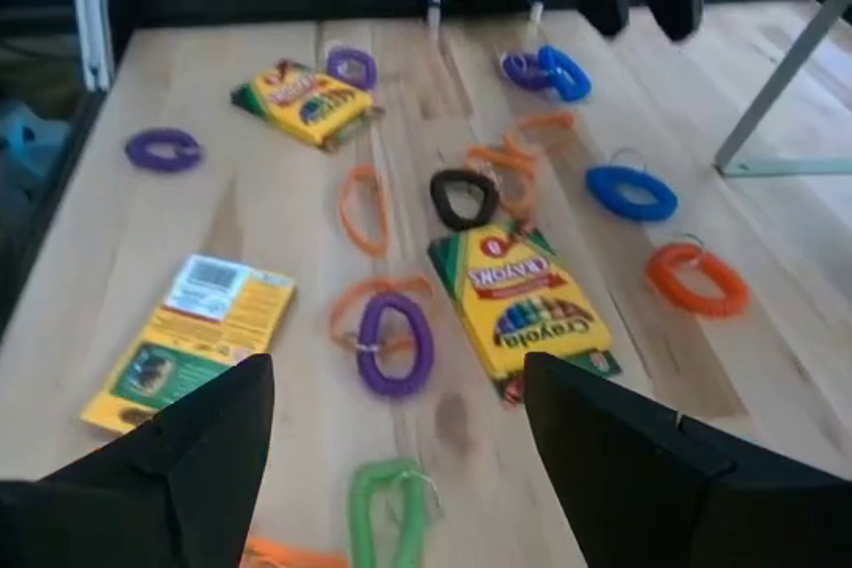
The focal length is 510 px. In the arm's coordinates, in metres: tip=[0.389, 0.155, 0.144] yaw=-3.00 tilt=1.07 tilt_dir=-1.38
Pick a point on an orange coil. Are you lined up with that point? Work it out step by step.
Orange coil: pixel (677, 253)
Spot straight below the gripper: (411, 547)
Gap right in the picture ~ 0.181 m
Gap up in the picture ~ 0.169 m
Picture right, in the arm's axes = (cos(yaw), sin(yaw)) = (cos(-3.00), sin(-3.00)) = (-0.990, -0.141)
Picture up, in the arm's axes = (-sin(yaw), cos(yaw)) = (0.141, -0.990)
Move = gap right * picture right + gap up * picture up = 0.181 * (-0.990, -0.141) + 0.169 * (0.141, -0.990) = (-0.155, -0.193) m
Target = tip + move = (0.389, 0.155) + (-0.155, -0.193) = (0.234, -0.038) m
Length of the move = sqrt((-0.155)**2 + (-0.193)**2) = 0.248 m
Lined up (within 0.02 m)? 0.248 >= 0.02, so no
